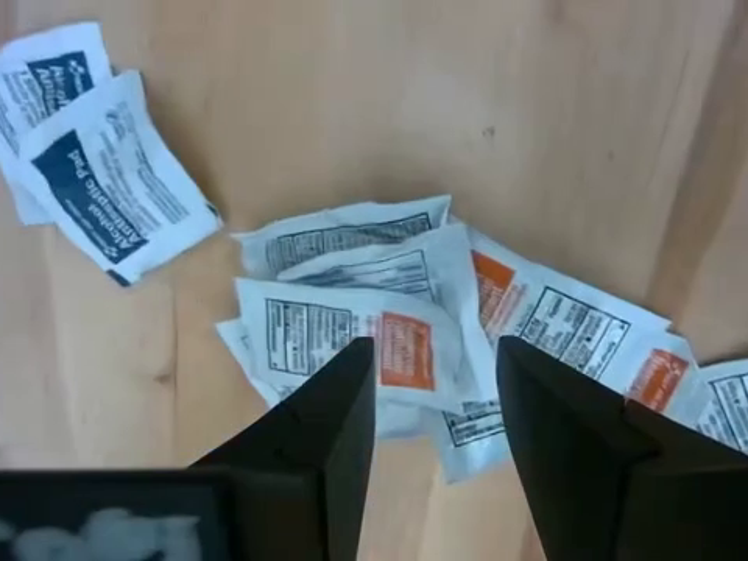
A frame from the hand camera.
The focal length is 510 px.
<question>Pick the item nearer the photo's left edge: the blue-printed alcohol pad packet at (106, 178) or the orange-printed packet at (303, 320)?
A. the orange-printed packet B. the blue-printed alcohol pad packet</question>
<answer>B</answer>
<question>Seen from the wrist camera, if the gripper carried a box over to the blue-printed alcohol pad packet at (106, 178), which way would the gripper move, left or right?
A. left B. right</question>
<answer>A</answer>
